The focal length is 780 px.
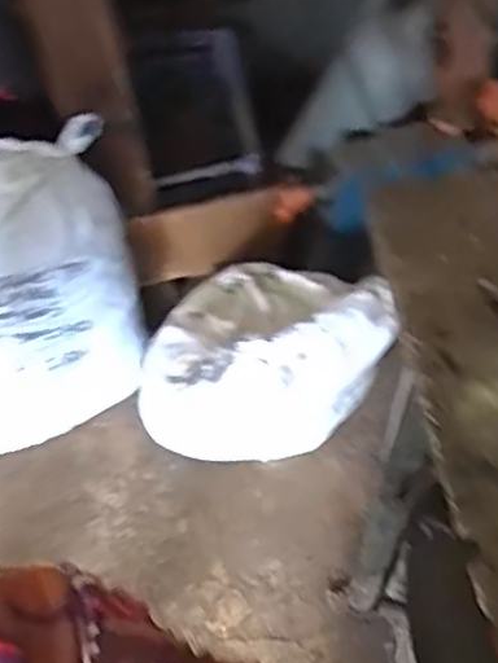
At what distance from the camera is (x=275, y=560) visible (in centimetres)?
139.9

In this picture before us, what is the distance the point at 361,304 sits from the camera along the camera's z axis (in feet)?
4.086

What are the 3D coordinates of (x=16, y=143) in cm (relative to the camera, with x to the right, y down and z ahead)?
(-37.9, -29.7, 135.4)

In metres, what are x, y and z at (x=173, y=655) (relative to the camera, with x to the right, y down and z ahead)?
(-0.028, 0.120, 0.275)

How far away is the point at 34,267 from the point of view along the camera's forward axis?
131.3 cm

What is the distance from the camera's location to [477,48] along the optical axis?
1475 mm

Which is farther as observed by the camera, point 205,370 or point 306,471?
point 306,471

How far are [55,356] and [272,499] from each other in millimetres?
482

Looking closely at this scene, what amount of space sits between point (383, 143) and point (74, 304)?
2.003 ft

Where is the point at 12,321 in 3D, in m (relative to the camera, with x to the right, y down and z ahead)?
(-0.406, -0.010, 1.372)

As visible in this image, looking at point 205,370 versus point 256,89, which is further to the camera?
point 256,89

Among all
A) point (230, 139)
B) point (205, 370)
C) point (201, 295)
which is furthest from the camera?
point (230, 139)

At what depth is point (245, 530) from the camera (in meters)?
1.441

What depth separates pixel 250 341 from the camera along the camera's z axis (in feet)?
3.964

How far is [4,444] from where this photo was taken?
1.556m

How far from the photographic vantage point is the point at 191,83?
194.4 centimetres

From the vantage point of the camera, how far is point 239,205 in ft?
5.148

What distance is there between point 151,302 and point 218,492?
0.448 m

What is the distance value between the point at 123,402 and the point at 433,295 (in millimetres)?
1082

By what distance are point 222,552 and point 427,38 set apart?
0.964 meters

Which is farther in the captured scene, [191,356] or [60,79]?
[60,79]

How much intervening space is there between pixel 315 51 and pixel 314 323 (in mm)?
970

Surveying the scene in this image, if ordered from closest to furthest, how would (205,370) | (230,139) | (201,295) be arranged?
(205,370) → (201,295) → (230,139)
